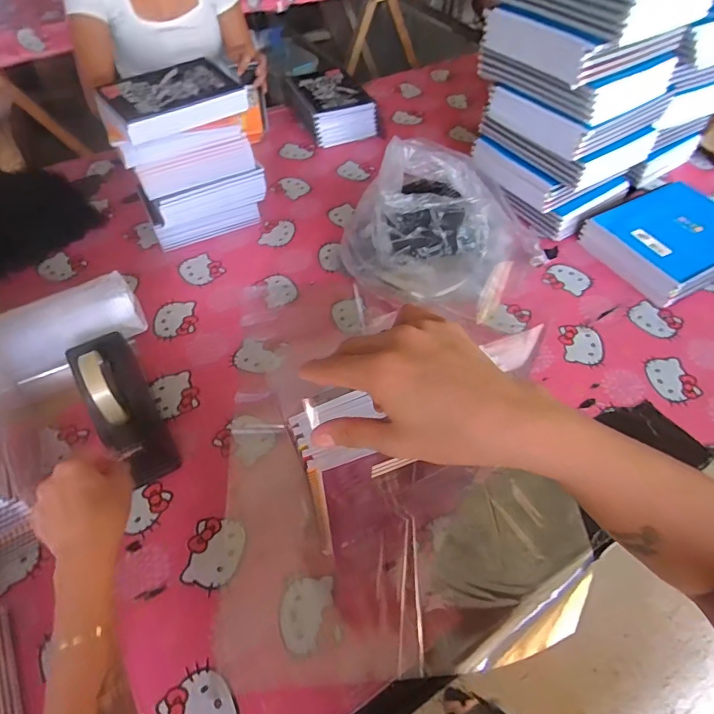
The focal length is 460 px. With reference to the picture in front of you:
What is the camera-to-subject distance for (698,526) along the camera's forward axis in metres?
0.30

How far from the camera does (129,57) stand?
1.14 m

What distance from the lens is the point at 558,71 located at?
2.396ft

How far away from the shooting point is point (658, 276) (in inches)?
32.26

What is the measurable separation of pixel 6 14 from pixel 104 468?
212.0 cm

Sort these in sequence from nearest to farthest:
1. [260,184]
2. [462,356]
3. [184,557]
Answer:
1. [462,356]
2. [184,557]
3. [260,184]

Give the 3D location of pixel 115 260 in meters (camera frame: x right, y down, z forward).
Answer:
(-0.468, -0.187, 0.900)

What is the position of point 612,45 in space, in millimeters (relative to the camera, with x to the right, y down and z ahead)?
(362, -441, 658)

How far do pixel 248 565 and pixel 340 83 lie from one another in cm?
112.9

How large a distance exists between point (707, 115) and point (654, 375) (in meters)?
0.77

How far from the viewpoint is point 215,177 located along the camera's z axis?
2.811 ft

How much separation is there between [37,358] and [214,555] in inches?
14.74

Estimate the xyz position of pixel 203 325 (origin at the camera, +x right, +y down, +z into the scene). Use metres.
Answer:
(-0.262, -0.053, 0.794)

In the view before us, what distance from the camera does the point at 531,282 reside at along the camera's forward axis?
862mm

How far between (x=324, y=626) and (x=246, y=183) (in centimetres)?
75.9

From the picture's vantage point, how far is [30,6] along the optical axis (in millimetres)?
1748

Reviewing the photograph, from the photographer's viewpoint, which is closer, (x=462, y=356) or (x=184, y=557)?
(x=462, y=356)

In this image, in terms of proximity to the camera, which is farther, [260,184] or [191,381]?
[260,184]

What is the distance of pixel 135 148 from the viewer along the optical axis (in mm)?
738

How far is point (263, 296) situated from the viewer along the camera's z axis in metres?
0.83

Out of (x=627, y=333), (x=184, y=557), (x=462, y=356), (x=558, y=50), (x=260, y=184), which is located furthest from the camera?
(x=260, y=184)

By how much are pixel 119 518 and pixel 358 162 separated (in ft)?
3.08

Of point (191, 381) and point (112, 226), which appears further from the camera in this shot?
point (112, 226)
